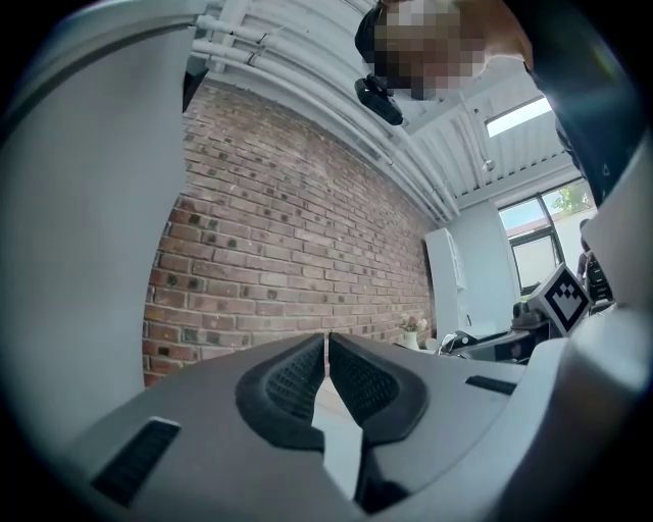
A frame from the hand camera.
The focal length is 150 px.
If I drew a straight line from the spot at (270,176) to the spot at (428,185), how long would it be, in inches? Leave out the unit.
87.0
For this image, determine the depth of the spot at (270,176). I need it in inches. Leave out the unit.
29.4
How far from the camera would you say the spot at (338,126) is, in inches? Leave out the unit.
50.4
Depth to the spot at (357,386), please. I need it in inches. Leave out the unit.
2.7
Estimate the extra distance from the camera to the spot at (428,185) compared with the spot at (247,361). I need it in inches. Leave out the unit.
72.0
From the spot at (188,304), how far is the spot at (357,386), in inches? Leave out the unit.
24.2
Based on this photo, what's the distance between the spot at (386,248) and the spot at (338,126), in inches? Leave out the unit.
51.6
